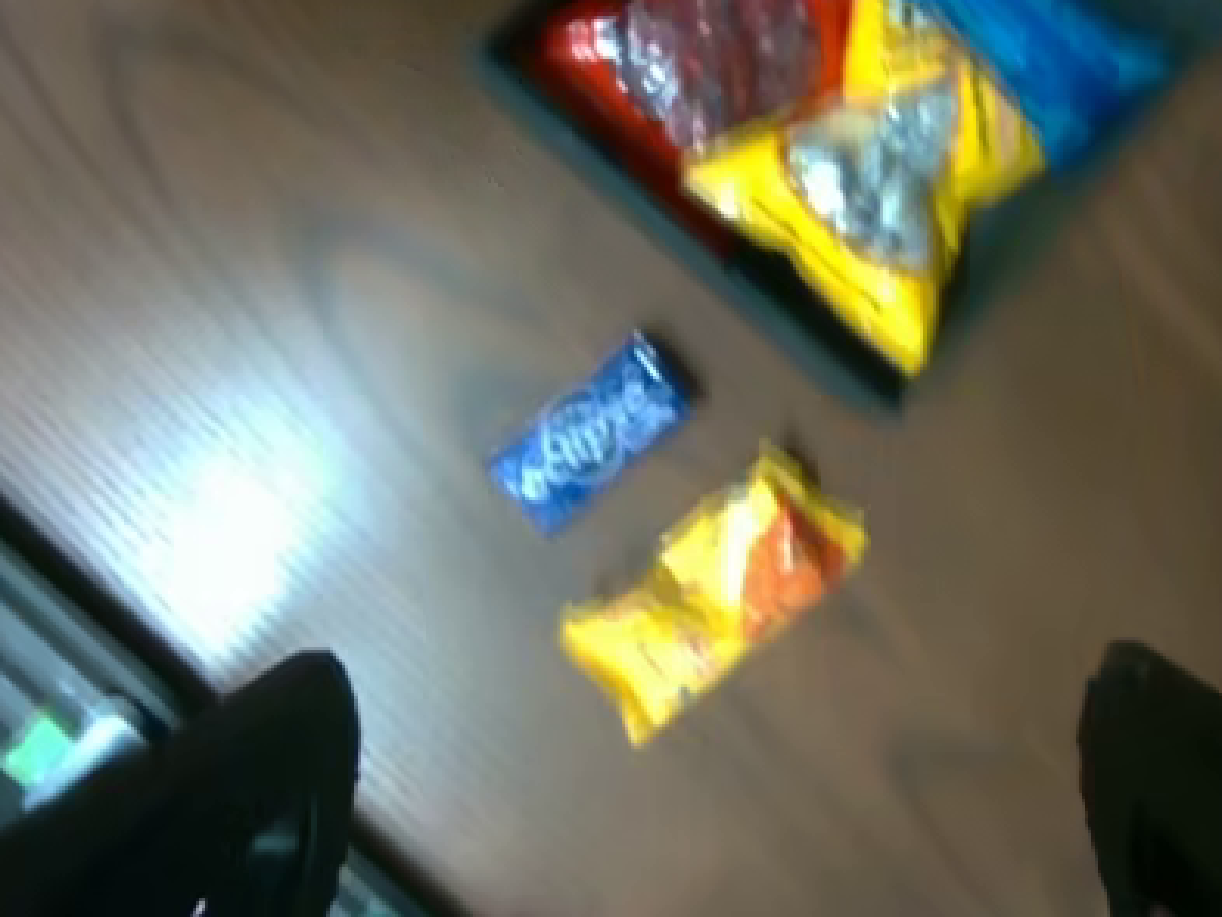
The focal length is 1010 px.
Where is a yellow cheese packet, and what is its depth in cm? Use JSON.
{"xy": [766, 545], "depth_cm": 39.7}
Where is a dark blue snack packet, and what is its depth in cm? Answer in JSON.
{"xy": [629, 405], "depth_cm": 39.9}
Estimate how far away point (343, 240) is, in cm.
41.5
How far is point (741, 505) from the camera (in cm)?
40.0
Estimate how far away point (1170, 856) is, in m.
0.077
